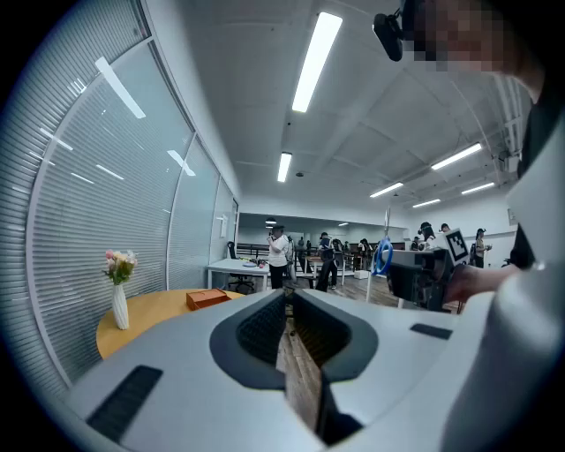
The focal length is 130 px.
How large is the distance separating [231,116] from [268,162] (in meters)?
1.85

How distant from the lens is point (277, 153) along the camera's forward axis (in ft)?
11.08

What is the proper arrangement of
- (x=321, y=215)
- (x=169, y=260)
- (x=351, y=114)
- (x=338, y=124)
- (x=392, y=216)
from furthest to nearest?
(x=392, y=216), (x=321, y=215), (x=338, y=124), (x=351, y=114), (x=169, y=260)

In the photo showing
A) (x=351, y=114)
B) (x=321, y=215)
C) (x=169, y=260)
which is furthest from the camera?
(x=321, y=215)

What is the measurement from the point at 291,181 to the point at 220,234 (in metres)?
3.20

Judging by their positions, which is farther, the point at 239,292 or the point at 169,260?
the point at 239,292

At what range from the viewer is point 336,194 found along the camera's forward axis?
495.7cm

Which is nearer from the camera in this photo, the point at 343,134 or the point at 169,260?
the point at 169,260

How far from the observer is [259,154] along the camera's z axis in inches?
136.71

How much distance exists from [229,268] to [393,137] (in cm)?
454.6

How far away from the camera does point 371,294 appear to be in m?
2.70

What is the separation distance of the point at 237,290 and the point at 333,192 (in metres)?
4.61

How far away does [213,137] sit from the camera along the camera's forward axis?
5.480ft

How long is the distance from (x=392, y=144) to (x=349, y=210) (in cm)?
286.9

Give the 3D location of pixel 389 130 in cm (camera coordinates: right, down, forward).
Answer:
(243.9, -220.2, 220.2)

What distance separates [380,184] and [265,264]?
5.50 m

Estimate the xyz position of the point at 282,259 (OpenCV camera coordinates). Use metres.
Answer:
(-0.039, 0.651, 2.444)

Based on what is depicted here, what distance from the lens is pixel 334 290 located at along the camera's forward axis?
3.20 m

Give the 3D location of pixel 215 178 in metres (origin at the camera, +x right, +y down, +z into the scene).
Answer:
(-1.186, -0.810, 2.102)

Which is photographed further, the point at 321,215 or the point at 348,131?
the point at 321,215

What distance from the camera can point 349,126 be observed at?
7.948 ft

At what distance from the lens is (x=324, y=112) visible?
2170mm

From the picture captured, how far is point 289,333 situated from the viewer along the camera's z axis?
150.4 centimetres
